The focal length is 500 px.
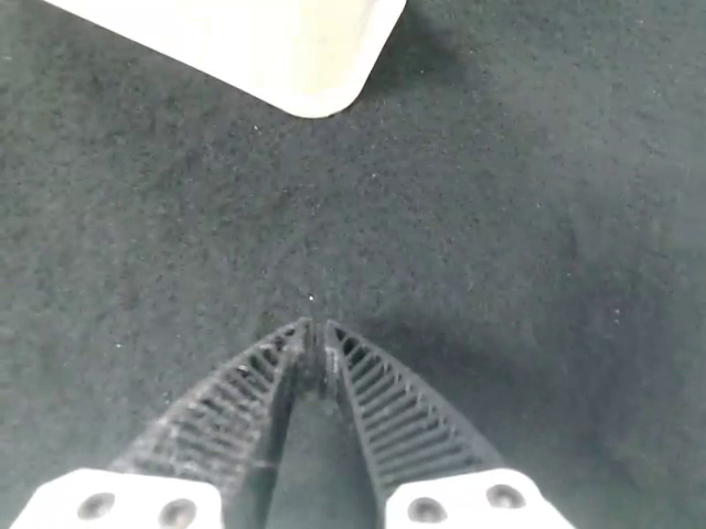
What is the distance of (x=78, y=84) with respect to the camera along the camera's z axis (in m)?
0.152

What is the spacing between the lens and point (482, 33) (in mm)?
166

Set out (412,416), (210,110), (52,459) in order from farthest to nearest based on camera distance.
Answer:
1. (210,110)
2. (52,459)
3. (412,416)

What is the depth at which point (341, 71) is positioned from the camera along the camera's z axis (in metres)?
0.157

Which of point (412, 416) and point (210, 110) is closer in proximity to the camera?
point (412, 416)

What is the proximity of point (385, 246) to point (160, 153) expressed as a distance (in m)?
0.073

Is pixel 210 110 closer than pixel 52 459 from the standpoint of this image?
No

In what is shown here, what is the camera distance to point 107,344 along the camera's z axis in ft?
0.447

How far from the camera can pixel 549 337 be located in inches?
5.85

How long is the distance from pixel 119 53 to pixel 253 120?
4.6 centimetres

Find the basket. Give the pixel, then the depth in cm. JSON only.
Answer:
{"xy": [255, 45], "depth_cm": 15.5}

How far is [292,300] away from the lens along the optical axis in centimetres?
14.5

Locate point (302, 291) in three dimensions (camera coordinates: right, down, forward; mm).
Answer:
(-13, 10, 146)

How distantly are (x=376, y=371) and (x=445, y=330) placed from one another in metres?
0.047

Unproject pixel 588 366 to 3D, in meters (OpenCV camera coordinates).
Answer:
(0.071, 0.032, 0.148)

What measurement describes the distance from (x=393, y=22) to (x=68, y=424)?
15.1cm

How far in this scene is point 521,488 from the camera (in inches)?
3.01

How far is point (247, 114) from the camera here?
0.154m
